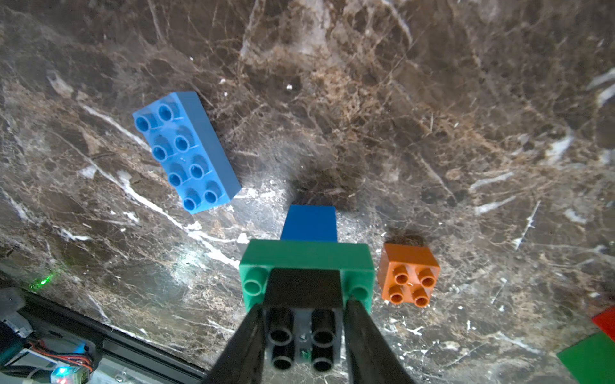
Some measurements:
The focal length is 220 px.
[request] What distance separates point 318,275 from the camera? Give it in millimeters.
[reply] Looks like 95 mm.
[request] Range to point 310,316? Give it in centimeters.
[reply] 8.4 cm from the camera.
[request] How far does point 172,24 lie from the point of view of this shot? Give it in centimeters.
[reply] It's 11.9 cm away.
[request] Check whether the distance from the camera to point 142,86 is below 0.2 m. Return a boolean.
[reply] true
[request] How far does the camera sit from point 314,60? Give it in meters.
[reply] 0.118 m from the camera.
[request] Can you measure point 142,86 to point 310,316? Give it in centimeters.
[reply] Roughly 15.8 cm in a straight line.
